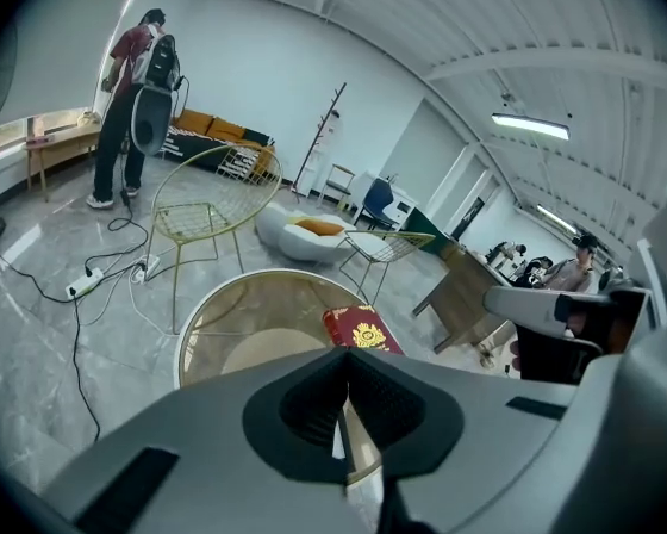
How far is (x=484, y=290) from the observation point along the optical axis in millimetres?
1033

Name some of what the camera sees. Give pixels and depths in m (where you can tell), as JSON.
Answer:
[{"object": "backpack", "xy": [159, 62]}, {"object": "table", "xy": [216, 315], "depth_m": 0.441}]

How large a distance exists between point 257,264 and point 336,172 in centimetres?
222.4

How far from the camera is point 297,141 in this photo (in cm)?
244.1

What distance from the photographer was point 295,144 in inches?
97.55

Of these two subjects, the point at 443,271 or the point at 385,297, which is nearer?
the point at 385,297

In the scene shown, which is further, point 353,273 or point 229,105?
point 229,105

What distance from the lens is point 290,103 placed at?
2.061 m

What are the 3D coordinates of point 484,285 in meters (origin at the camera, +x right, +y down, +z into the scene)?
(1.060, 0.146, 1.039)

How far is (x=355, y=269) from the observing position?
1.712 m

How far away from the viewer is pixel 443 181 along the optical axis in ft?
10.690

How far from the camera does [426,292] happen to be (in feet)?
6.672

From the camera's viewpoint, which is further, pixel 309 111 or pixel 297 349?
pixel 309 111

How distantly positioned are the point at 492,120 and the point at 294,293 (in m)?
4.083

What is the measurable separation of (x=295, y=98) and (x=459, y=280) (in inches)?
123.62

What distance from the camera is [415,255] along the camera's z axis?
296.1 cm

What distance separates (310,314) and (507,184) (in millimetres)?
5846

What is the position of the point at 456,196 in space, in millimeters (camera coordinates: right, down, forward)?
(2824, -1615, 3432)
